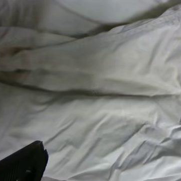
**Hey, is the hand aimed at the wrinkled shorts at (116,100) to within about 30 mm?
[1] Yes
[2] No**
2

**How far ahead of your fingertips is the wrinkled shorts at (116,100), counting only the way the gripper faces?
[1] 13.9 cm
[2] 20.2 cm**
1

